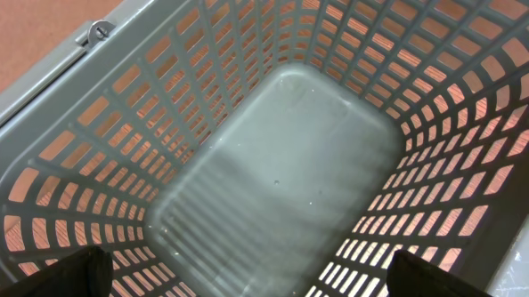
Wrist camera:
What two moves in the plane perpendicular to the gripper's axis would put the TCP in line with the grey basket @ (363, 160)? Shift 15.6 cm to the right and 9.5 cm down.
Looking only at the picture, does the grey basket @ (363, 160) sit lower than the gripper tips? No.
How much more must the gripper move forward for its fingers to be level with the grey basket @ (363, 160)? 27.1 cm or so.
